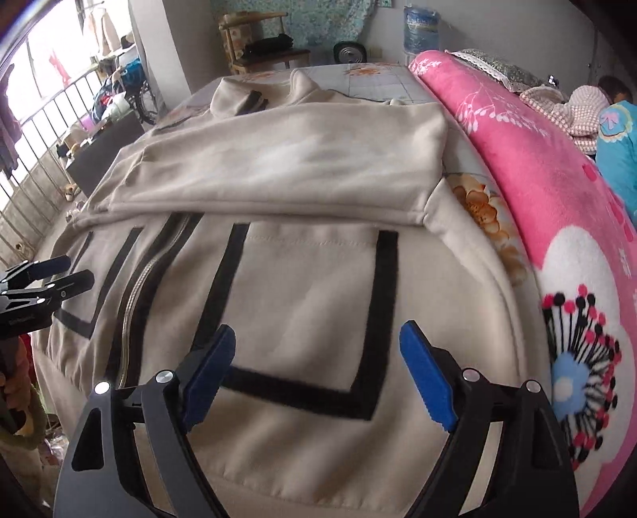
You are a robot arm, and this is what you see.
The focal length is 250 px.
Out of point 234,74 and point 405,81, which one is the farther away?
point 234,74
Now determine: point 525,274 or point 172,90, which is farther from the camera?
point 172,90
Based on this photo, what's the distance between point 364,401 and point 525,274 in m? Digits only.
0.135
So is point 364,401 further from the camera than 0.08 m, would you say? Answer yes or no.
yes
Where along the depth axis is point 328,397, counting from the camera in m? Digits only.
0.114
